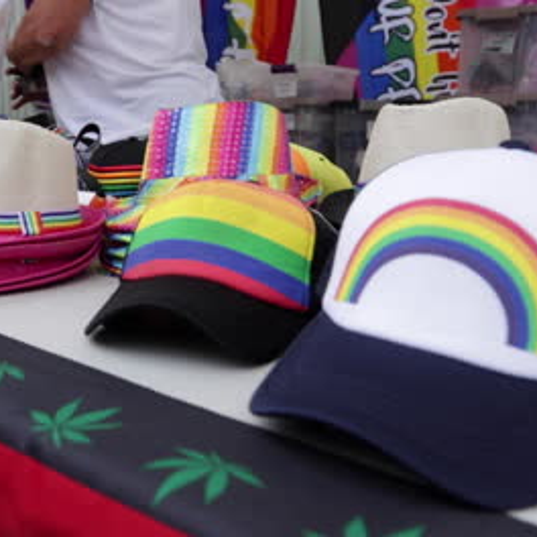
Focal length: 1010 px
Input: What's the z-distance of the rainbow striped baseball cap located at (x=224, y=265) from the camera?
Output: approx. 83.0 cm
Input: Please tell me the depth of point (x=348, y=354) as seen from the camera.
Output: approx. 66.6 cm
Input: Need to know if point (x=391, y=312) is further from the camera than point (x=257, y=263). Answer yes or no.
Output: no
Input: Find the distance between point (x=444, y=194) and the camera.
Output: approx. 69.7 cm
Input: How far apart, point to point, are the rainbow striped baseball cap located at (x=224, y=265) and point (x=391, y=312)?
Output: approx. 19.2 cm
